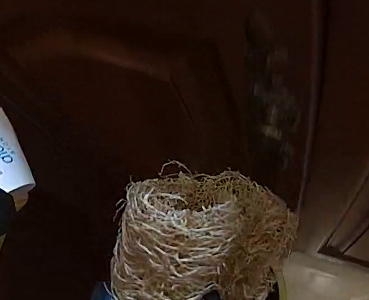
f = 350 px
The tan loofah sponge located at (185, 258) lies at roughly 0.10 m from the camera.
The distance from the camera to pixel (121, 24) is 0.19 m.
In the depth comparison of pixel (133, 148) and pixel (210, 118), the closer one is pixel (210, 118).
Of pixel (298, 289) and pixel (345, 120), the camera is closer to pixel (345, 120).
